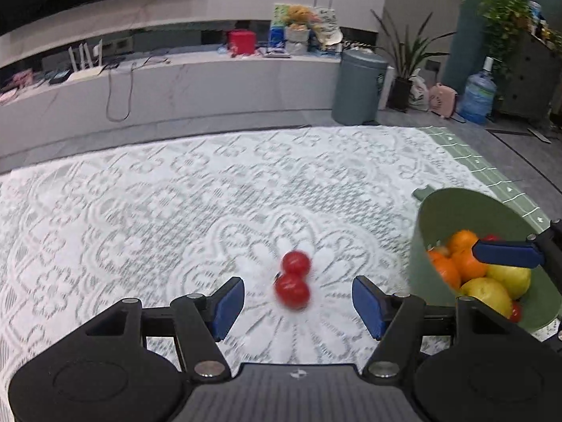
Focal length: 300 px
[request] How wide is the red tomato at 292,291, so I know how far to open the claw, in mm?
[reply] That'd be about 36 mm.
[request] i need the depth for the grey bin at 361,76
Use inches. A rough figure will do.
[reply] Around 54 in.
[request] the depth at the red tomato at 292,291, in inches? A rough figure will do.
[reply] Estimated at 10 in.
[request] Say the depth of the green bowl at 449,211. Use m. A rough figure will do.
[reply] Maybe 0.32 m.
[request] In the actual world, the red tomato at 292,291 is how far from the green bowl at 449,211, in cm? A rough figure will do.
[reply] Best guess: 21 cm.
